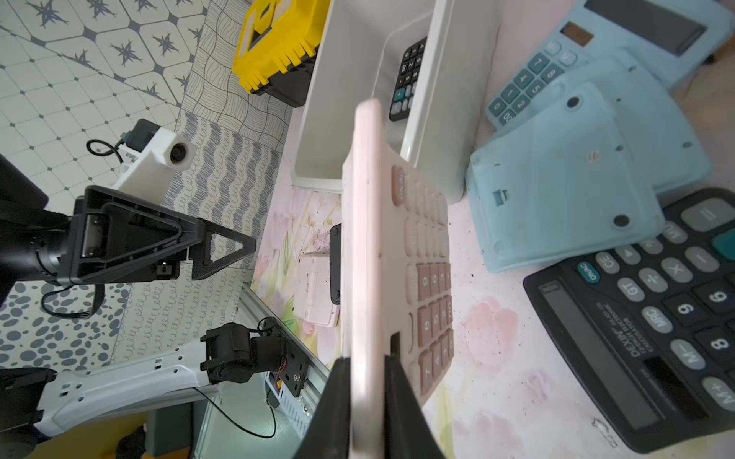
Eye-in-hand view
[INFO] the spot at (263, 17) distance from lens (centimetres): 50.5
[INFO] farther of the spot at (111, 52) and the spot at (309, 106): spot at (111, 52)
[INFO] estimated depth of the spot at (535, 362) (centimetres): 24.4
[INFO] lens-to-spot at (102, 217) distance (centimetres): 19.0
[INFO] depth order the spot at (514, 45) vs the spot at (155, 207) - farther: spot at (514, 45)
[INFO] d(the spot at (102, 217), the spot at (155, 207)) (centimetres): 3.6
[INFO] measured distance the spot at (263, 17) to the spot at (309, 106) (centimetres): 29.1
[INFO] the spot at (535, 362) to the spot at (514, 45) dist (centimetres): 33.5
